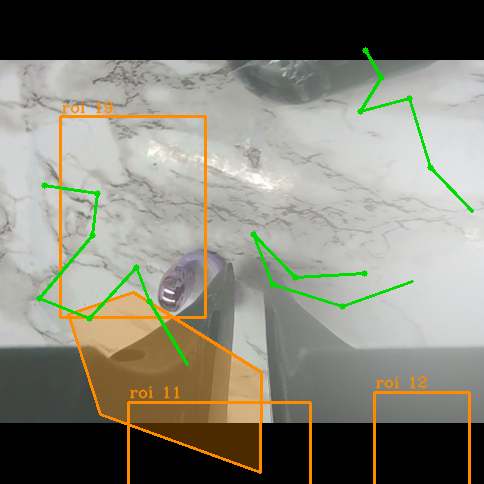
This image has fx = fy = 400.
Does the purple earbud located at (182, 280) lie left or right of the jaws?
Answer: Left
